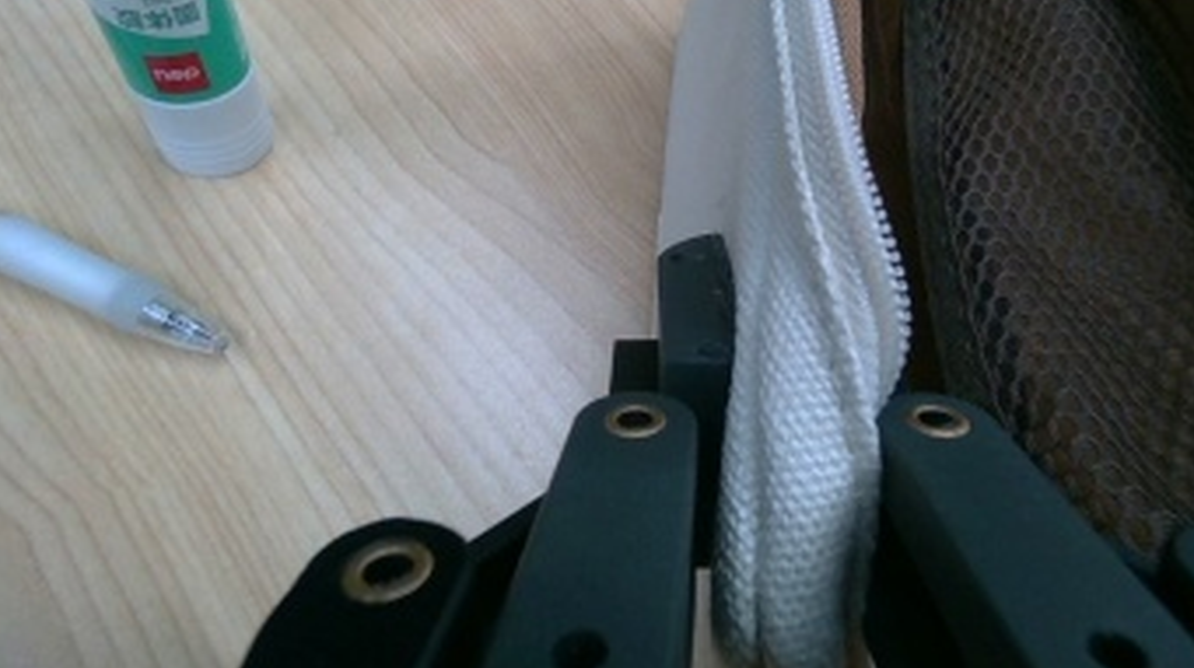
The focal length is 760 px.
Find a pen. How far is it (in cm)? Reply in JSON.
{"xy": [12, 246], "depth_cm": 15.4}
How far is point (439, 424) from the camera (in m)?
0.161
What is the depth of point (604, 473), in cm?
6.3
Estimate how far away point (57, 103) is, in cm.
18.7
